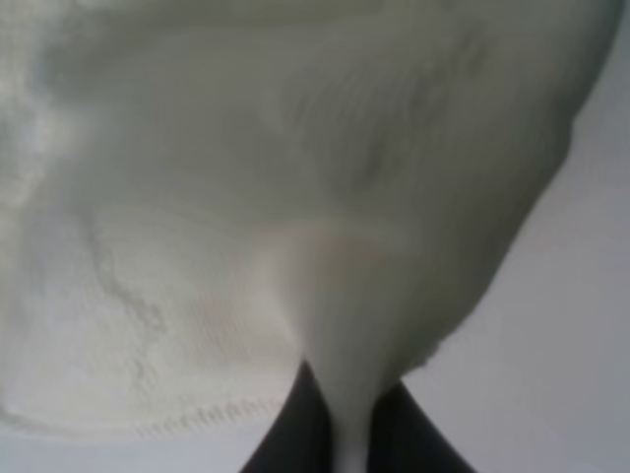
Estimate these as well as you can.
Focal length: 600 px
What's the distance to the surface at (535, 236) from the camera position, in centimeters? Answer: 14 cm.
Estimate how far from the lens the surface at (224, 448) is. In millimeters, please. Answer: 165 mm.
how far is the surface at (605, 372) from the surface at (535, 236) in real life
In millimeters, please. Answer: 40 mm.
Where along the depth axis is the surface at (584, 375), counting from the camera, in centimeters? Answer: 15 cm.
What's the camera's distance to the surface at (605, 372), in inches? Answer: 6 in.
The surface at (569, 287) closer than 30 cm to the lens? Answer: Yes.
